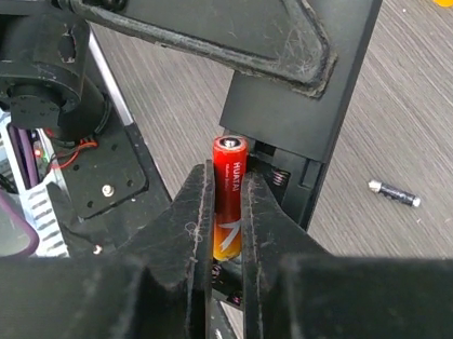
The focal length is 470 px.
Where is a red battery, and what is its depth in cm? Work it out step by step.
Location: (230, 146)
Opposite edges: (230, 135), (230, 258)
Size in the image = 258 - 135 = 123 px
Actual size ≈ 3.7 cm
Depth = focal length · actual size / size in the image = 470 · 3.7 / 123 = 14.1 cm
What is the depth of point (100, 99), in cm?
43.7
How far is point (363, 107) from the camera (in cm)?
42.9
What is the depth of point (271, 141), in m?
0.145
